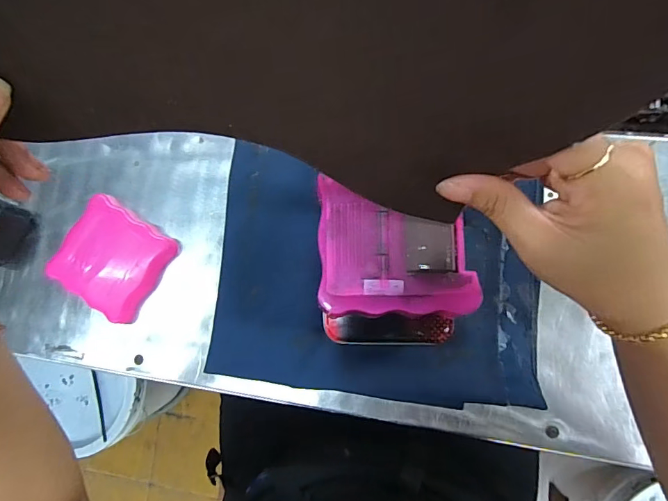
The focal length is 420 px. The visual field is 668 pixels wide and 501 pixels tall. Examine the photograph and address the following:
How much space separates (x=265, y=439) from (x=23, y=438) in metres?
0.346

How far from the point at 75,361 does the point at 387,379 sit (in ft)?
1.065

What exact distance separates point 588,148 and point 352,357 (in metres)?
0.264

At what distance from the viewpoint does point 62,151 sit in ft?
1.512

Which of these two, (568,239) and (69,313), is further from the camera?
(69,313)

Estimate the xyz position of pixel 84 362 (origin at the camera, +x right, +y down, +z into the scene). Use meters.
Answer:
(-0.267, 0.120, 0.418)

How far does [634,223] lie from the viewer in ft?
0.654

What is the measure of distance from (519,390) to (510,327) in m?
0.057

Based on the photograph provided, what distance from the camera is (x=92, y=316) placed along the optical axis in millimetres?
431

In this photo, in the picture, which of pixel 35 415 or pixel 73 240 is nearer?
pixel 35 415

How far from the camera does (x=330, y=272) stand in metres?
0.299

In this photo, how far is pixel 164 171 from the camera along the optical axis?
447 mm

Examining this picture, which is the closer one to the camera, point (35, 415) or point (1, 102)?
point (1, 102)

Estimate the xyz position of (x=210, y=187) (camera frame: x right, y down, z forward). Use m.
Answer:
(-0.134, -0.068, 0.447)

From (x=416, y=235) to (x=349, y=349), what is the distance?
143mm

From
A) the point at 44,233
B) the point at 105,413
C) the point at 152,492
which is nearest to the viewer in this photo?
the point at 44,233

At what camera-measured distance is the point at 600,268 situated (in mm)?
211

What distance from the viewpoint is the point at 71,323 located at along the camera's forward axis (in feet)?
1.401

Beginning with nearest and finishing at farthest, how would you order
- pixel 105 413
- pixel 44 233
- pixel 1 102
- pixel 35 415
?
pixel 1 102
pixel 35 415
pixel 44 233
pixel 105 413

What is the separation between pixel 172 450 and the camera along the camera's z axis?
1117mm

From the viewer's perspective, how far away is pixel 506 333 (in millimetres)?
414

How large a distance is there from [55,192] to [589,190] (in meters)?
0.491

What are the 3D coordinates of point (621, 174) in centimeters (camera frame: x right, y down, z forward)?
(11.1, -2.9, 18.4)
